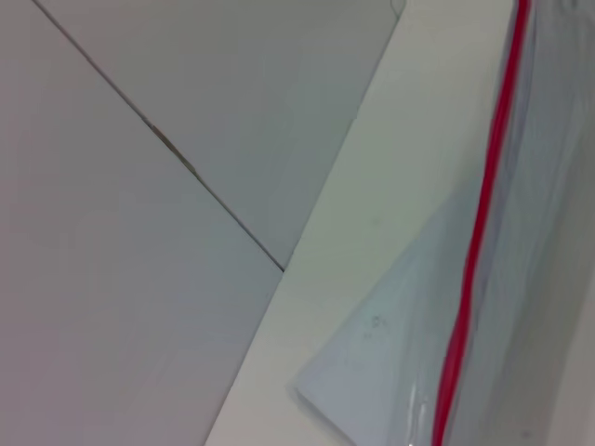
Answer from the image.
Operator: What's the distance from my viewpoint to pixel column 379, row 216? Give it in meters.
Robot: 0.485
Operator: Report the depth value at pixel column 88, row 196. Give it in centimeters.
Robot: 34.6
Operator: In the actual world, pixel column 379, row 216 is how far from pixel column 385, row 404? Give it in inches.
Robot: 6.1
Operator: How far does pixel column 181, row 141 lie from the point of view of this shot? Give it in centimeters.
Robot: 40.5
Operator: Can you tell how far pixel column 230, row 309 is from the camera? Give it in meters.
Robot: 0.435
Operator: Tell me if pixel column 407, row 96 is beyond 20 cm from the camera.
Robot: yes
